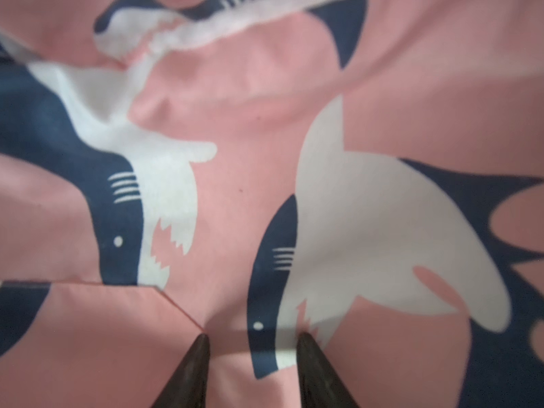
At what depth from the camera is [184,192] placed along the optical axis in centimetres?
8.6

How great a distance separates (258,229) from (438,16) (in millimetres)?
87

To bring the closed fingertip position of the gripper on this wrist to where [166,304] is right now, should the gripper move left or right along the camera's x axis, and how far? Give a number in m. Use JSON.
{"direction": "left", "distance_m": 0.035}

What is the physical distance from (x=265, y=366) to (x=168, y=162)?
0.085 meters

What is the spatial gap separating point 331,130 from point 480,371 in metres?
0.092

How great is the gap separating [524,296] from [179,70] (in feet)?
0.416

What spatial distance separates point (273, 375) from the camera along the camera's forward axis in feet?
0.297

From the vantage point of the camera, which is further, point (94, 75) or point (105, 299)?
point (105, 299)

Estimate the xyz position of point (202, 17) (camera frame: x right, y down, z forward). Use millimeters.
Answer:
(-21, -51, 69)

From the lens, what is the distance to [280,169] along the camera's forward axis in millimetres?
86

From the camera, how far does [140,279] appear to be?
0.296 feet

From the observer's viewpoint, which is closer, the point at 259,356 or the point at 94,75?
the point at 94,75

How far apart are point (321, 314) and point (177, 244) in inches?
2.46

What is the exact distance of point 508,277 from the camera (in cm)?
7.9

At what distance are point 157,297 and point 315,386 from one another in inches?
2.63

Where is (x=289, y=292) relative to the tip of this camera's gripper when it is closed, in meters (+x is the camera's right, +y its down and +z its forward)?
(0.016, -0.022, -0.002)

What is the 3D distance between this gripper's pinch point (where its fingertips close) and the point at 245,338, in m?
0.004

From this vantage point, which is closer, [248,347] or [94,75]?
[94,75]

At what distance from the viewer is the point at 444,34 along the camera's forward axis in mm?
80

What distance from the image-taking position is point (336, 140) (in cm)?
8.6

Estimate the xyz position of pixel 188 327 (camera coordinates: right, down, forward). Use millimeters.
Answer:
(-35, 48, 91)

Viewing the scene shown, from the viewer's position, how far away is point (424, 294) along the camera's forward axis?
0.287 feet

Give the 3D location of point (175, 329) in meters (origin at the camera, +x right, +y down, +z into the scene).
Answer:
(-0.041, 0.049, 0.091)

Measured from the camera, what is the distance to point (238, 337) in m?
0.091
